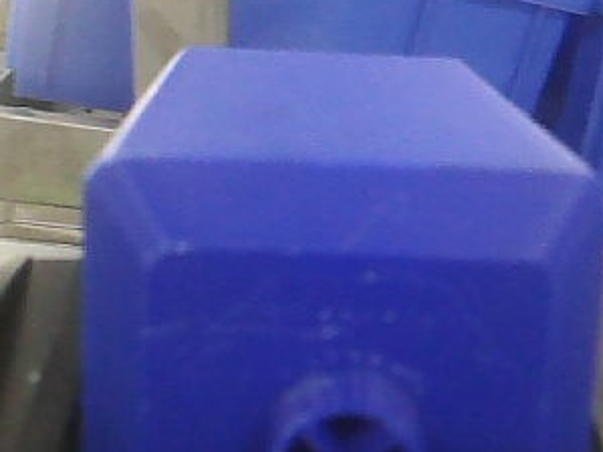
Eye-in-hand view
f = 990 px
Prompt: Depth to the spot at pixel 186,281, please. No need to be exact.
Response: 0.08 metres.

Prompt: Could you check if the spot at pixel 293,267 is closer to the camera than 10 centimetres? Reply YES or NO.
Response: YES.

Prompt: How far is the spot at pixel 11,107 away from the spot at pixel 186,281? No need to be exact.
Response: 0.70 metres.

